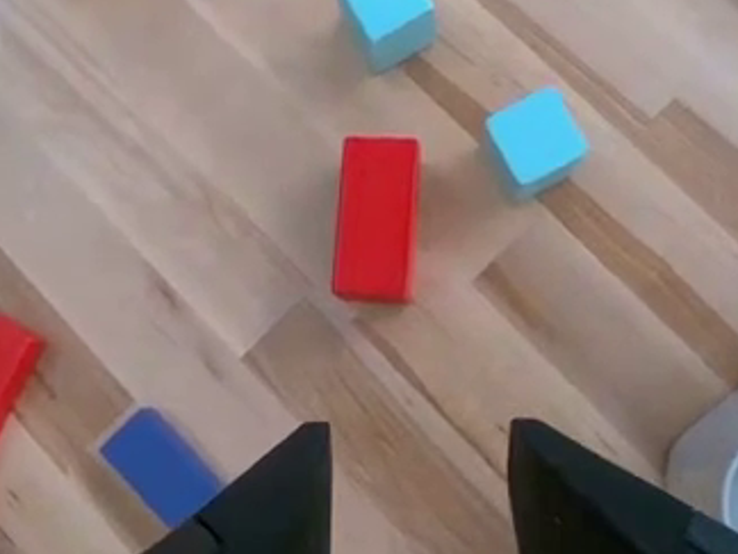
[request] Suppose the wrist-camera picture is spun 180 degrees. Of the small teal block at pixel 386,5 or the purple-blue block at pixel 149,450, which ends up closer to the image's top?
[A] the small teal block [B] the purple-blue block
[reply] [B] the purple-blue block
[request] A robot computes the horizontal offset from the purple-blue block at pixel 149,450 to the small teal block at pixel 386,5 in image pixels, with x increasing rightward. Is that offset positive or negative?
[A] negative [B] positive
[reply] [B] positive
